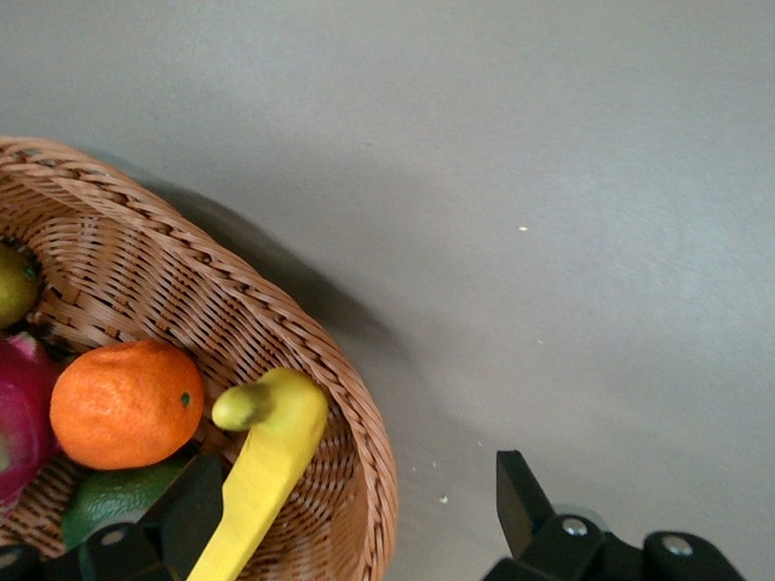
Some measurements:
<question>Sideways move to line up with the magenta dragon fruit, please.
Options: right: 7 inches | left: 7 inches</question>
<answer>left: 7 inches</answer>
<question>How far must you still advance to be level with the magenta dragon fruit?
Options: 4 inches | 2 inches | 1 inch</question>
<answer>4 inches</answer>
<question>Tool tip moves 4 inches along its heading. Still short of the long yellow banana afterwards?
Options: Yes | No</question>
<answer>No</answer>
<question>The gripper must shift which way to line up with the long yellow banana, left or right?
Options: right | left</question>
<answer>left</answer>
